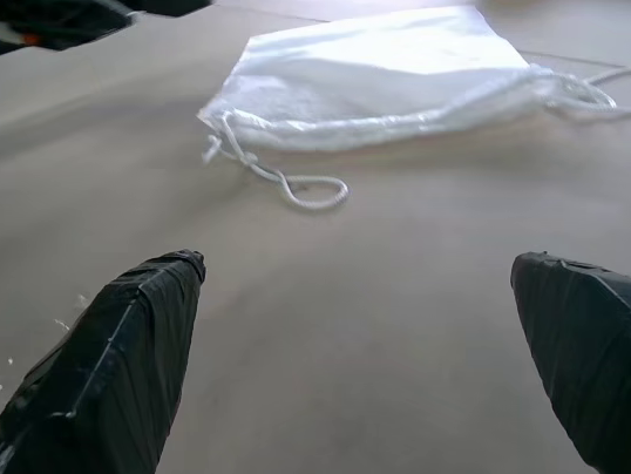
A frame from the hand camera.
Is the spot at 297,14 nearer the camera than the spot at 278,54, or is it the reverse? spot at 278,54
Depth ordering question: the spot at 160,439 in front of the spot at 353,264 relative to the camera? Yep
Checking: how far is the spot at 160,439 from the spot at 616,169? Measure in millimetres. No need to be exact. 200
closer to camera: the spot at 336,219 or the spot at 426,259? spot at 426,259
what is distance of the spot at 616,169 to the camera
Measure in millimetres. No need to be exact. 192
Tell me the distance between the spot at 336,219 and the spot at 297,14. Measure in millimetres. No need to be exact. 337
